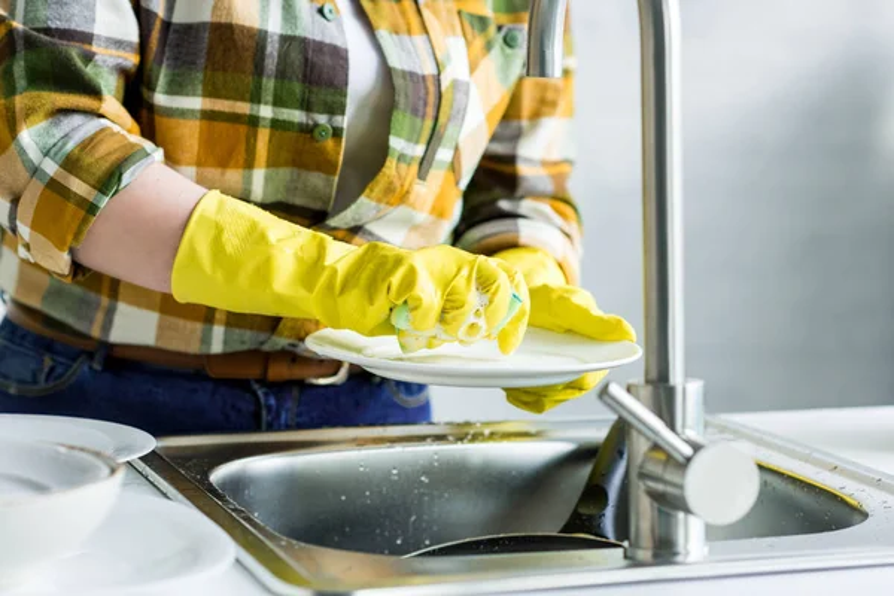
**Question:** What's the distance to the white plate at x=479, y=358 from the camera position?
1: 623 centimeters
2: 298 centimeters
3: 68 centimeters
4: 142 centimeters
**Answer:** 4: 142 centimeters

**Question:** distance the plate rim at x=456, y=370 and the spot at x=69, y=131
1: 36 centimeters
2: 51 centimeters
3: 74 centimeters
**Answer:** 1: 36 centimeters

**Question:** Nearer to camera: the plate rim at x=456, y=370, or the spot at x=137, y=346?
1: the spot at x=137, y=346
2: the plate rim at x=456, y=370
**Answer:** 2: the plate rim at x=456, y=370

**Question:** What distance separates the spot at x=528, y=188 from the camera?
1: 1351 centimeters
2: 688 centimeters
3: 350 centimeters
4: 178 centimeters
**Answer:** 4: 178 centimeters

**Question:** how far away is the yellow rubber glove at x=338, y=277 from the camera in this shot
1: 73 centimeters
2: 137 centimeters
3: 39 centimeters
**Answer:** 2: 137 centimeters

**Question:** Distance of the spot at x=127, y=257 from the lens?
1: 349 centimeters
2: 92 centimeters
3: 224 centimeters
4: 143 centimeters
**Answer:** 4: 143 centimeters

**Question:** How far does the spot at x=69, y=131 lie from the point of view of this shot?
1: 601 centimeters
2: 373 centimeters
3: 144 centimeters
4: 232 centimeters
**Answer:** 3: 144 centimeters

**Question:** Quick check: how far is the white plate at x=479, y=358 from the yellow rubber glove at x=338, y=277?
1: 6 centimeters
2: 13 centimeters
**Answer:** 2: 13 centimeters

